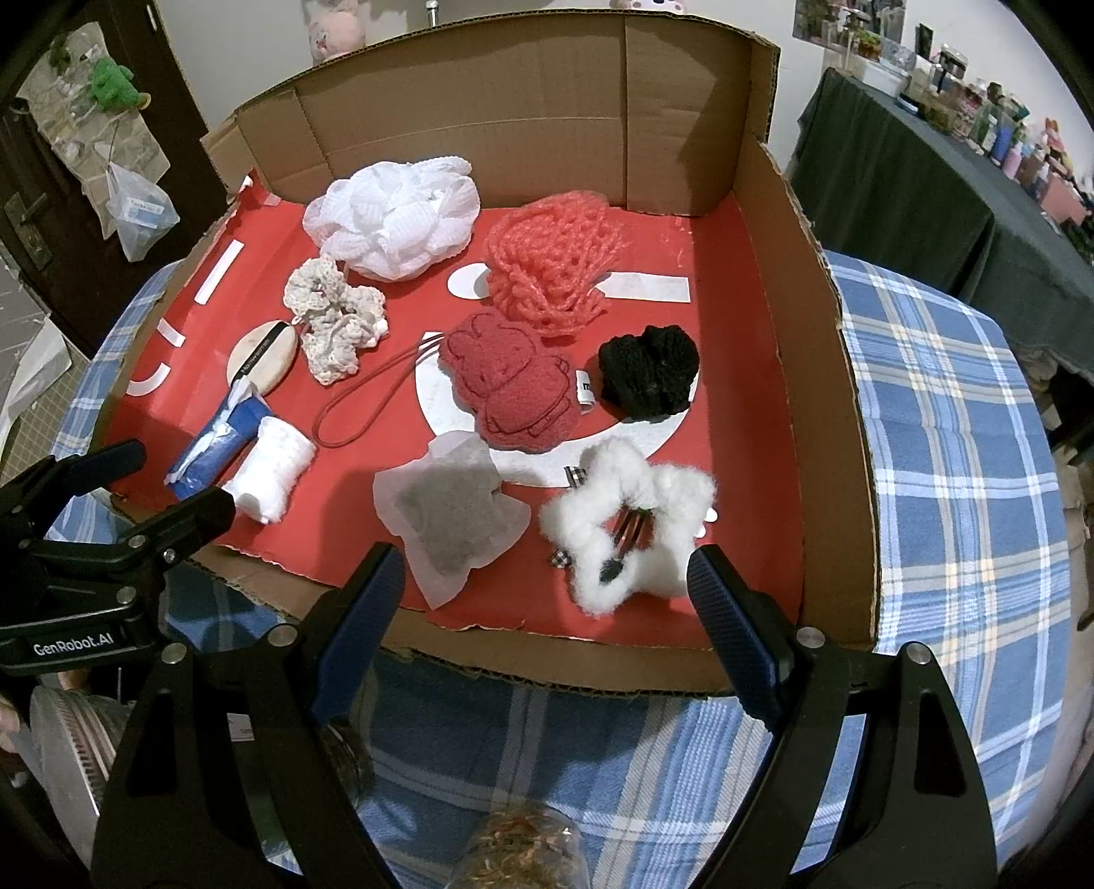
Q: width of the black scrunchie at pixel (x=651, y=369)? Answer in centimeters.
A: About 3.8 centimeters.
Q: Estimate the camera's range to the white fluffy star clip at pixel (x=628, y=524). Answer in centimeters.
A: About 14.7 centimeters.
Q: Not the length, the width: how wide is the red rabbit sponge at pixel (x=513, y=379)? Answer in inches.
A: About 1.7 inches.
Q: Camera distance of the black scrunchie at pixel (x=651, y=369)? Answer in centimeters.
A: About 15.8 centimeters.
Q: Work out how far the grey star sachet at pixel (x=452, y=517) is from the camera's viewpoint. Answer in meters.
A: About 0.153 meters.
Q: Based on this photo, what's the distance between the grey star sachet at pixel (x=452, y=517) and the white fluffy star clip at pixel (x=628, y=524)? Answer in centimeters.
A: About 6.4 centimeters.
